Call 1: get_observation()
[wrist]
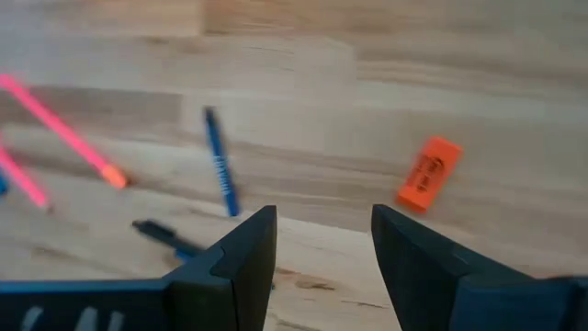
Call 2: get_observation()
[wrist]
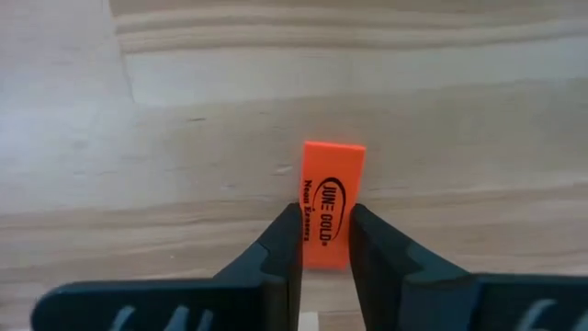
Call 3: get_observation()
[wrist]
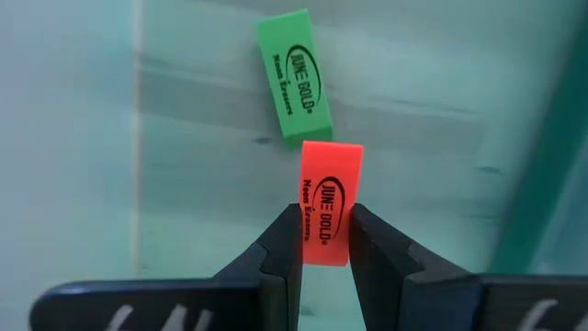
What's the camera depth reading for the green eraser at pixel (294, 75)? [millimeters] 111 mm
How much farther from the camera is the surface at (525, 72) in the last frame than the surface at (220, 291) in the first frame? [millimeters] 71 mm
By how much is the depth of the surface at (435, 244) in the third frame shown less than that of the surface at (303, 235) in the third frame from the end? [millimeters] 89 mm
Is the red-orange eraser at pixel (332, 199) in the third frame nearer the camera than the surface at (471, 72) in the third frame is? yes
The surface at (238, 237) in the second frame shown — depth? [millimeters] 109 mm
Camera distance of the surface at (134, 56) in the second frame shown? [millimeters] 91 mm
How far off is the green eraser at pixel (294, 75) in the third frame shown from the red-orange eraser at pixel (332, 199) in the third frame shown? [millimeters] 48 mm
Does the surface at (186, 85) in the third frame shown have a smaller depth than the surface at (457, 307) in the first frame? no
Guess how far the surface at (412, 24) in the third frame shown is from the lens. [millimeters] 115 mm
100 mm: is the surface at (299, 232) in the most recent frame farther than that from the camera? no
